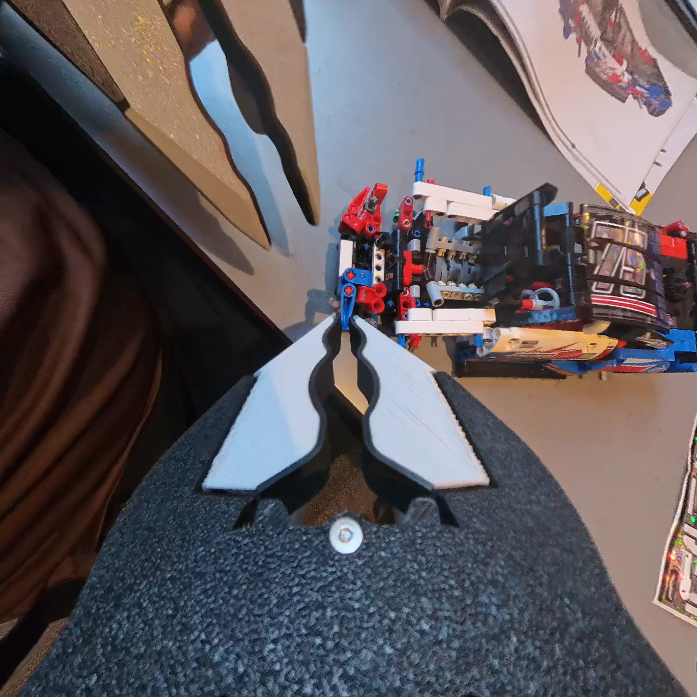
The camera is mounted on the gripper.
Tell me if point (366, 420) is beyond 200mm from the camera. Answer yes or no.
No
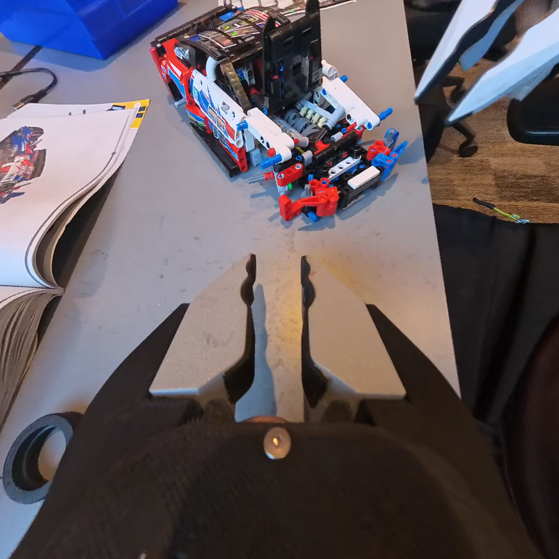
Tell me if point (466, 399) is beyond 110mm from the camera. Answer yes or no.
Yes
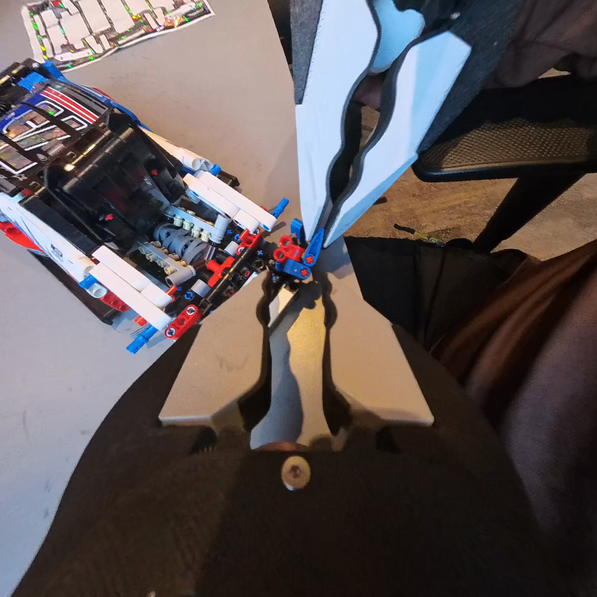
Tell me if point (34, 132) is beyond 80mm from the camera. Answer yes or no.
Yes
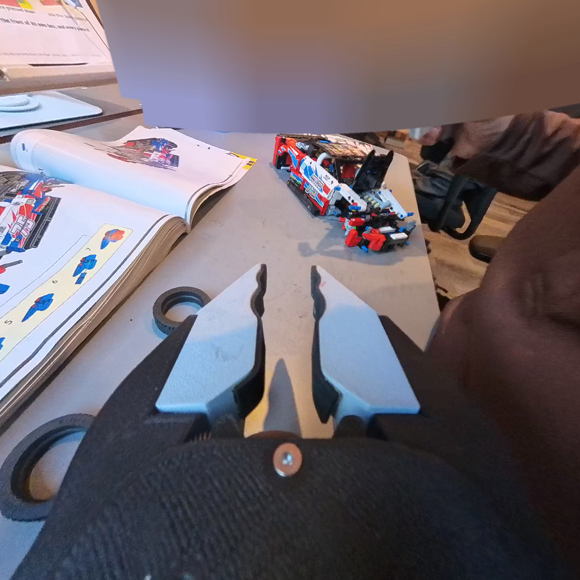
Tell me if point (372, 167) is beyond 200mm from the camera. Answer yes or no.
Yes
